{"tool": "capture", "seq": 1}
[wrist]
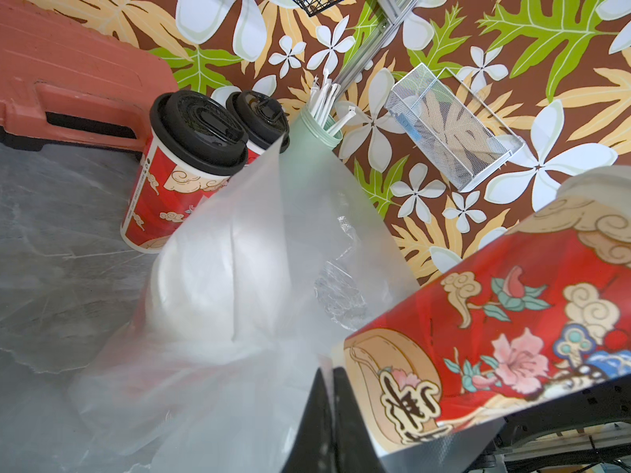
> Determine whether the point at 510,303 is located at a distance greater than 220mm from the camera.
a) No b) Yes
a
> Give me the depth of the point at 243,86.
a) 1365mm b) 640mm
b
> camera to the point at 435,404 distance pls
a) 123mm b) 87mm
a
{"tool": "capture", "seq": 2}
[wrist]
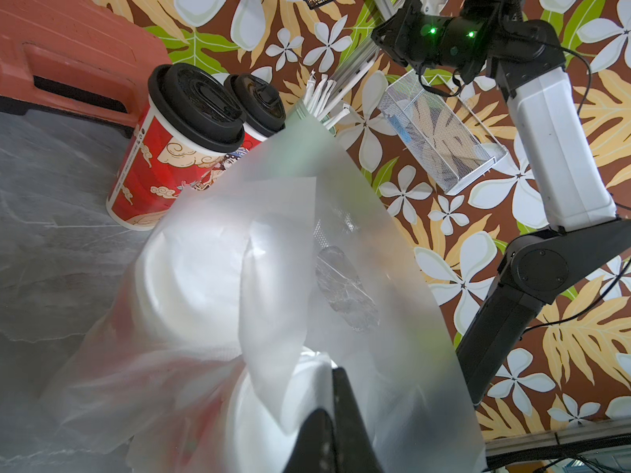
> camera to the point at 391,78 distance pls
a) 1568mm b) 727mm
b
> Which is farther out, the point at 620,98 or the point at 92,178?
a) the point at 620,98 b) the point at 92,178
a
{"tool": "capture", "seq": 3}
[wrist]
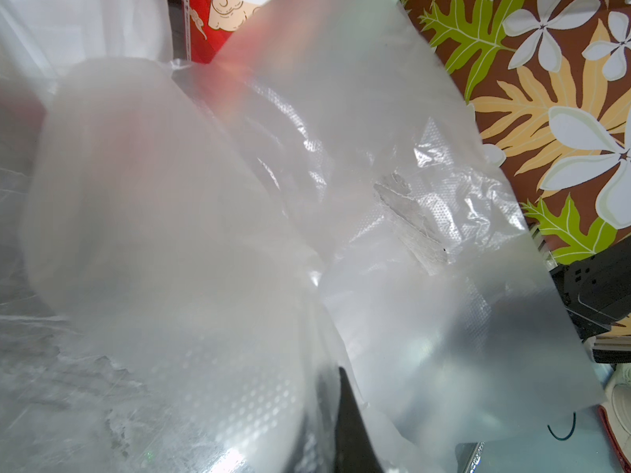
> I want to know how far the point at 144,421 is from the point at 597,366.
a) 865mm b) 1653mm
a
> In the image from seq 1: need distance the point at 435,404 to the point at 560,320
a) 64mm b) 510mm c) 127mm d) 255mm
a
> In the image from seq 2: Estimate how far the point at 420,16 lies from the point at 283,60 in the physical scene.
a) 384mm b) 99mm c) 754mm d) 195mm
a
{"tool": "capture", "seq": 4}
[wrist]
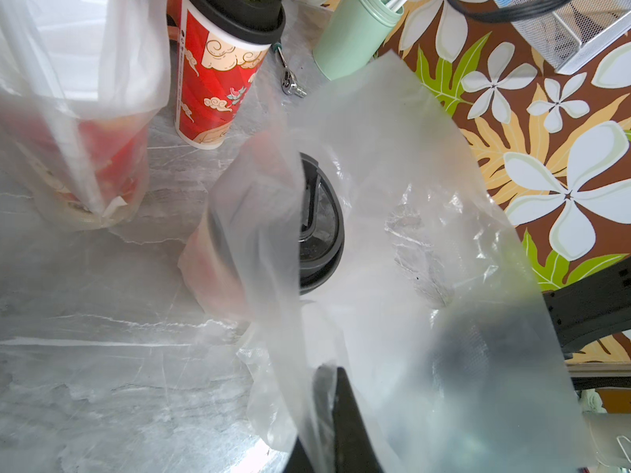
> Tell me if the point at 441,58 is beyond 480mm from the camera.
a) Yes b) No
a
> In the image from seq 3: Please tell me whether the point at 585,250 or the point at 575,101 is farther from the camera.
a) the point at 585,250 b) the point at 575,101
a
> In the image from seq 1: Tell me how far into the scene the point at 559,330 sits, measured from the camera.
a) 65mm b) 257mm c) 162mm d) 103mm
d
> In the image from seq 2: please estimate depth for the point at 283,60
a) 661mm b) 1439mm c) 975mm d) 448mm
a
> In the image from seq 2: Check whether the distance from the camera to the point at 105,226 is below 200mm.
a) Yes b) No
b
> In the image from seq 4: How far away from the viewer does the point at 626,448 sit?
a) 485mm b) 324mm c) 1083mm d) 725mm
a
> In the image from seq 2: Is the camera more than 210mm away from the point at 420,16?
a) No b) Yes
b
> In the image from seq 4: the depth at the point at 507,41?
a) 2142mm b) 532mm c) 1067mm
b
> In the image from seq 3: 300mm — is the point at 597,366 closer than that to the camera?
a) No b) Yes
a
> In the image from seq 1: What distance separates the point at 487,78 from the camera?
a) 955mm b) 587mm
b
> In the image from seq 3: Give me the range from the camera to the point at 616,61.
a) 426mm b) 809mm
a
